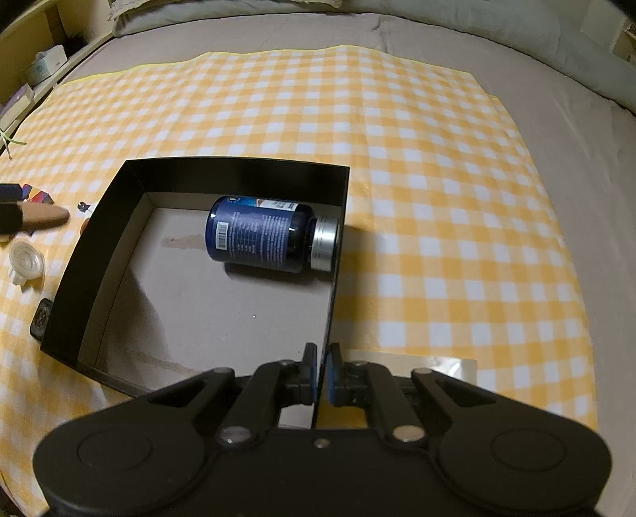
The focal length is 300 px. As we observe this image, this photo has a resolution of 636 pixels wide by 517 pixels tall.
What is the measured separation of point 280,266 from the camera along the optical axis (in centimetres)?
20.4

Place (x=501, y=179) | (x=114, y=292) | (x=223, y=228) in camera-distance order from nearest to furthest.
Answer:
(x=223, y=228)
(x=114, y=292)
(x=501, y=179)

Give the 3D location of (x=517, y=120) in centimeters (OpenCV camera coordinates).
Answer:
(32.9, -26.5, 37.6)

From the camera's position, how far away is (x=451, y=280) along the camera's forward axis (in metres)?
0.24

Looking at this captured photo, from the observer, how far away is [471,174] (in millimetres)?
301

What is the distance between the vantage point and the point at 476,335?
220 millimetres

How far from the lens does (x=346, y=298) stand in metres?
0.23

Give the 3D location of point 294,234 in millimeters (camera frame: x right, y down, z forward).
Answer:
(-20, -28, 196)

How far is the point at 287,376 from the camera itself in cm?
9.3

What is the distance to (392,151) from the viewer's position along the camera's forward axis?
12.05 inches

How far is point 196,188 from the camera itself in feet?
0.77

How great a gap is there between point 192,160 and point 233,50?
0.44 metres

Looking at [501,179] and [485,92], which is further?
[485,92]

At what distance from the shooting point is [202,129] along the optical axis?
327 millimetres

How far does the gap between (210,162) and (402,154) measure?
20.6 cm

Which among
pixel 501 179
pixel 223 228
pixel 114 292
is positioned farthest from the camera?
pixel 501 179

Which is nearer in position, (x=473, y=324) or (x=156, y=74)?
(x=473, y=324)

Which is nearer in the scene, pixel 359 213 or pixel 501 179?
pixel 359 213

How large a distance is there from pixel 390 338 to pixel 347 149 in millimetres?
207

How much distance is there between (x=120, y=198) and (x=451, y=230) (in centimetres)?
30.8

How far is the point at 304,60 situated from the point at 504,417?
53.4 centimetres

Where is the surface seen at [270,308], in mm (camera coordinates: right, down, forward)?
(-42, 25, 224)
